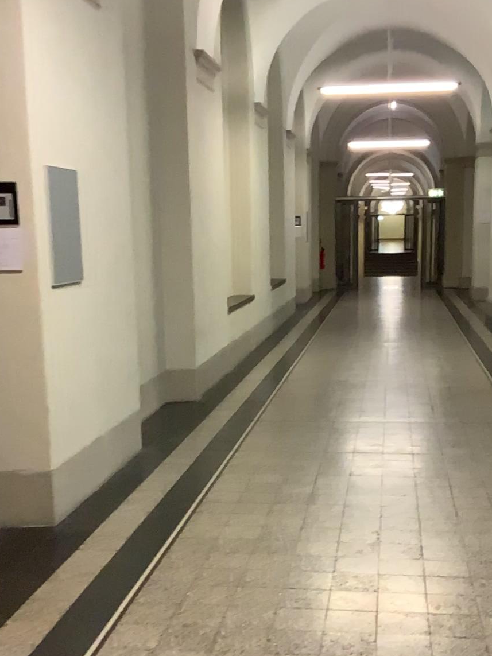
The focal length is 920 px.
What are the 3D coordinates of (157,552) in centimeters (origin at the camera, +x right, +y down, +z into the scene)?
(-41, 105, 426)

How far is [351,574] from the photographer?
394cm

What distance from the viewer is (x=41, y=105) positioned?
4783mm

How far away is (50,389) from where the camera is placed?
4.83 m

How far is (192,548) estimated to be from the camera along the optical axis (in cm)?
429

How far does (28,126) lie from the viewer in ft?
15.0

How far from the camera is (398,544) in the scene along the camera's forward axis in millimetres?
4289

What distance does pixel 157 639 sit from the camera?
3.38m

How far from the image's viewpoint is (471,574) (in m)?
3.91

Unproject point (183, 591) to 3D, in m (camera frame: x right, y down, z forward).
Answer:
(-0.26, 1.11, 3.81)

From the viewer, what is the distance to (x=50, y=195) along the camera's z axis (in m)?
4.86
